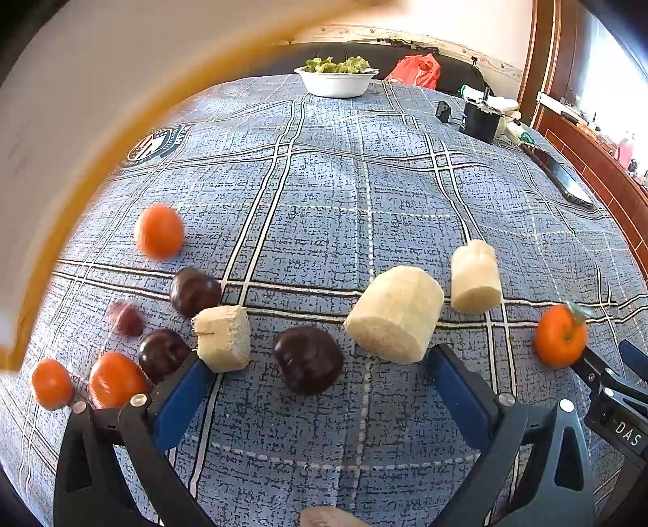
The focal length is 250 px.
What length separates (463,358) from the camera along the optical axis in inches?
4.25

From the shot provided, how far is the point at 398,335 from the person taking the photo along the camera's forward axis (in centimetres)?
9.1

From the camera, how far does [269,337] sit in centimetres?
11.7

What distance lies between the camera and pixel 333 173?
0.195m

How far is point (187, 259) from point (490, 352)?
7.57 inches

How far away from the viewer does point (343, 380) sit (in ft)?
0.344

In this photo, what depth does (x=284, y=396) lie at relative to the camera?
0.100 metres

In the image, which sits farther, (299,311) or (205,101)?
(205,101)

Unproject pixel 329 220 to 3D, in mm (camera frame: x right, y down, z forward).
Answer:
(4, -35, 166)

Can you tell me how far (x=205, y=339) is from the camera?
91mm

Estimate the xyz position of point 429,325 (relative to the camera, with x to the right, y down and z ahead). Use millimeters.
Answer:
(44, 22, 96)

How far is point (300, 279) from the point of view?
13.8 cm

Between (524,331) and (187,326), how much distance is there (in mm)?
198

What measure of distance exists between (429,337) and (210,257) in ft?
0.438

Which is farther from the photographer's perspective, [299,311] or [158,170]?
[158,170]

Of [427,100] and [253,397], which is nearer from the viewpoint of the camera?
[253,397]

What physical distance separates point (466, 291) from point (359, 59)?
481mm
